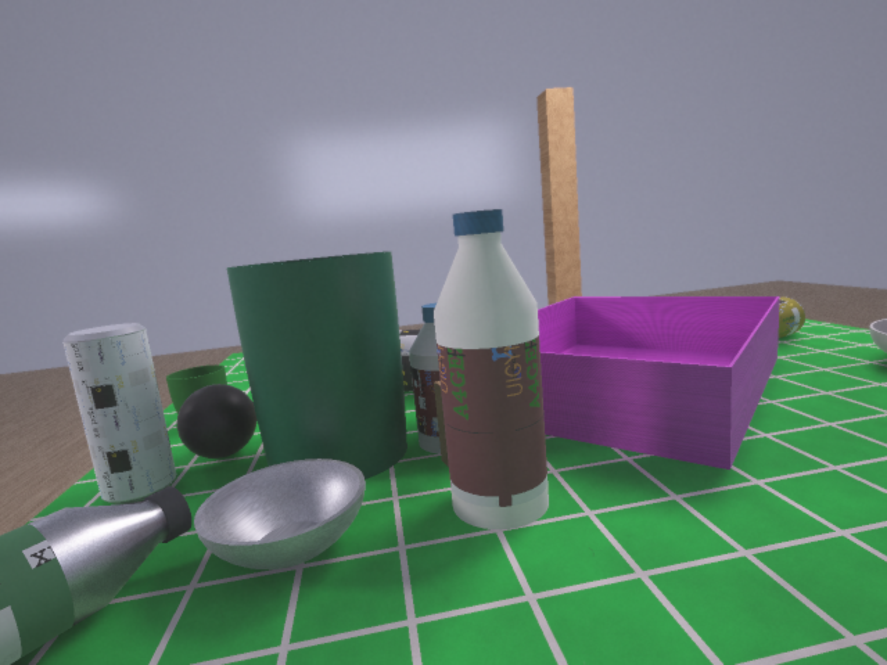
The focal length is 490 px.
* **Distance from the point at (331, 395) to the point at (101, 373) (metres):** 0.167
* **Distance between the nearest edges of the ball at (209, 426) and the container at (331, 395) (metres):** 0.020
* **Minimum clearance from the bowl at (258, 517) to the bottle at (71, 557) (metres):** 0.008
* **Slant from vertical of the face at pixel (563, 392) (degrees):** 0
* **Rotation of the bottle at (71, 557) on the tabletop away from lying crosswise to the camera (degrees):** 58
